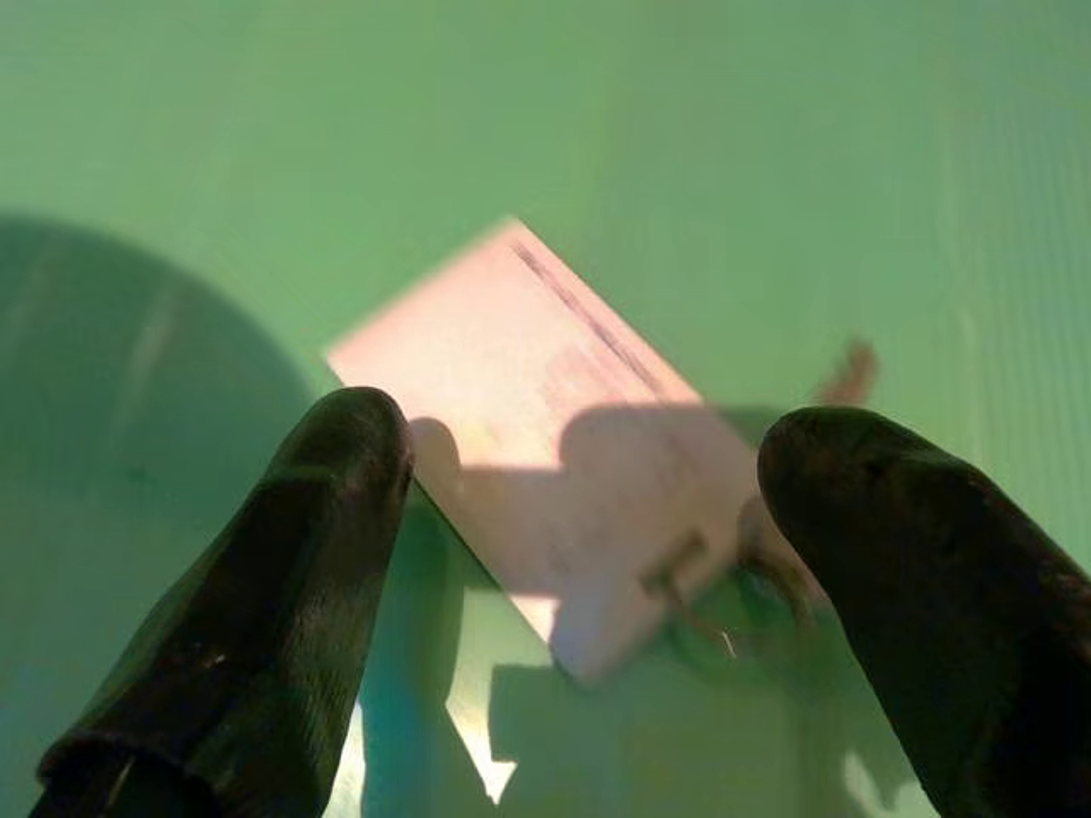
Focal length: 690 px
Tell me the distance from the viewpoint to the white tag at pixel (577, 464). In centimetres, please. 12.0 cm.
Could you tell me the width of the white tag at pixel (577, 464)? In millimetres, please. 49 mm.
